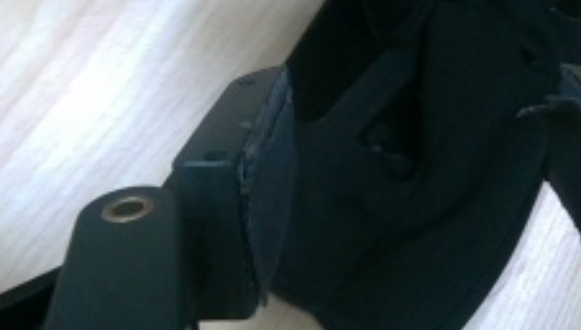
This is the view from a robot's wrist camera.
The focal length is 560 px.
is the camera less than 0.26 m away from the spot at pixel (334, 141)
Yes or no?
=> Yes.
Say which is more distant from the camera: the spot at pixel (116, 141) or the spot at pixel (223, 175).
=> The spot at pixel (116, 141).
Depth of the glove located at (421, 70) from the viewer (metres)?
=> 0.175 m.
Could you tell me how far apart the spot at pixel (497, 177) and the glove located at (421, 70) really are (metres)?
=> 0.042 m.
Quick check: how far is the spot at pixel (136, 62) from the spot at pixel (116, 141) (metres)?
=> 0.028 m.
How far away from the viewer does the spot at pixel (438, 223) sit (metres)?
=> 0.159 m.
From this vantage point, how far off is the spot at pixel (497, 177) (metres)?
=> 0.166 m.
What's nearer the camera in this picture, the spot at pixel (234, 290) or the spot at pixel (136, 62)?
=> The spot at pixel (234, 290).
